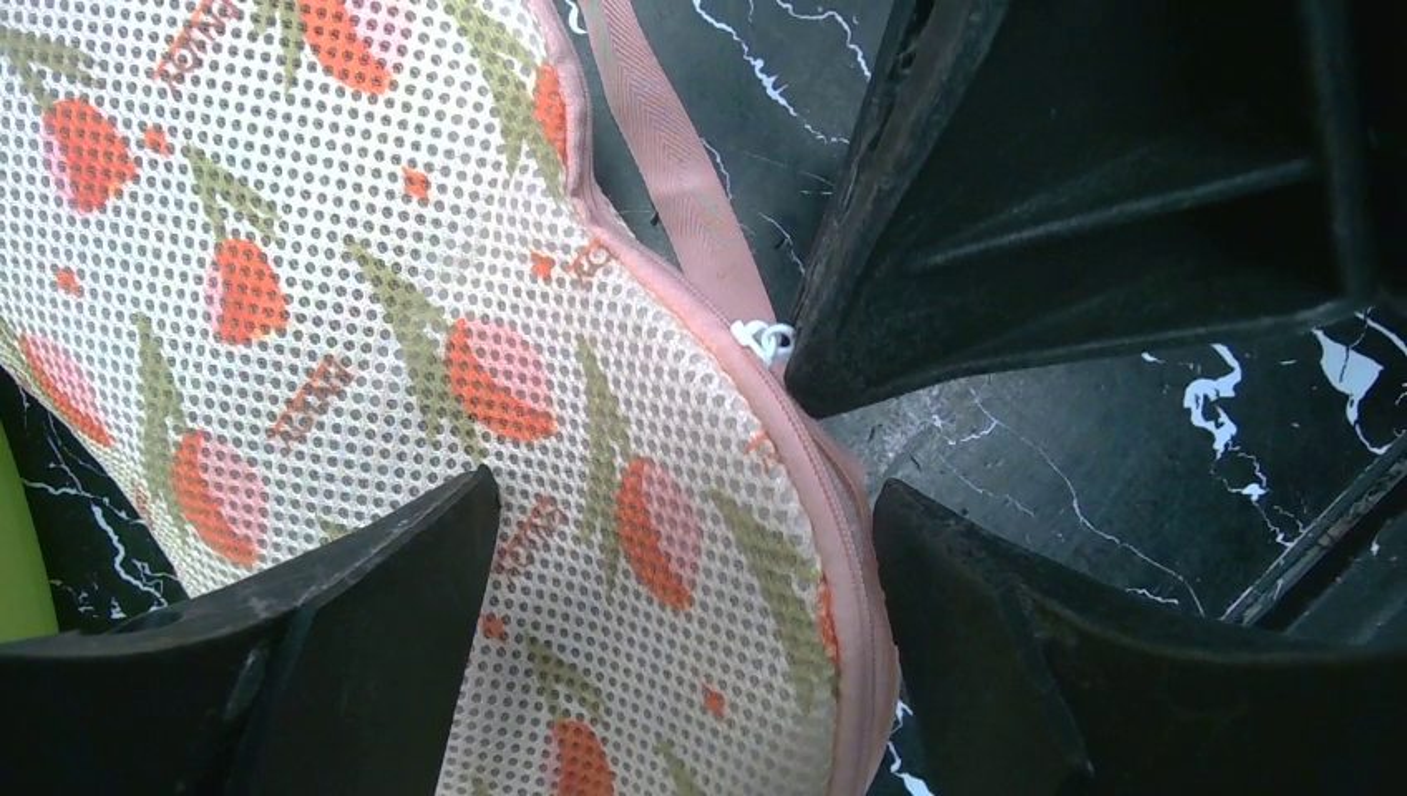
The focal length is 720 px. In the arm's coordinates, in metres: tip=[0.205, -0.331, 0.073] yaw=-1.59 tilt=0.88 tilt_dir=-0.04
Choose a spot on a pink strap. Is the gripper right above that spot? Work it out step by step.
Pink strap: pixel (691, 206)
Going straight down, the gripper lands at: (681, 495)
Offset right in the picture: about 0.003 m
Offset up in the picture: about 0.077 m
Picture right, in the arm's axes = (cos(yaw), sin(yaw)) = (cos(-1.59), sin(-1.59)) = (-0.019, -1.000)
Picture up, in the arm's axes = (-sin(yaw), cos(yaw)) = (1.000, -0.019)
Move = offset right * picture right + offset up * picture up = 0.003 * (-0.019, -1.000) + 0.077 * (1.000, -0.019) = (0.077, -0.004) m
Target = tip + move = (0.205, -0.331) + (0.077, -0.004) = (0.282, -0.335) m
Distance to move = sqrt(0.077^2 + (-0.004)^2) = 0.077 m
Lined up (within 0.02 m)? 0.077 >= 0.02, so no
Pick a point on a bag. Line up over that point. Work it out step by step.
Bag: pixel (339, 302)
Going straight down, the gripper lands at: (681, 495)
Offset right in the picture: about -0.070 m
Offset up in the picture: about 0.040 m
Picture right, in the arm's axes = (cos(yaw), sin(yaw)) = (cos(-1.59), sin(-1.59)) = (-0.019, -1.000)
Picture up, in the arm's axes = (-sin(yaw), cos(yaw)) = (1.000, -0.019)
Move = offset right * picture right + offset up * picture up = -0.070 * (-0.019, -1.000) + 0.040 * (1.000, -0.019) = (0.041, 0.069) m
Target = tip + move = (0.205, -0.331) + (0.041, 0.069) = (0.246, -0.262) m
Distance to move = sqrt(0.041^2 + 0.069^2) = 0.080 m
Already lined up (within 0.02 m)? 0.080 >= 0.02, so no
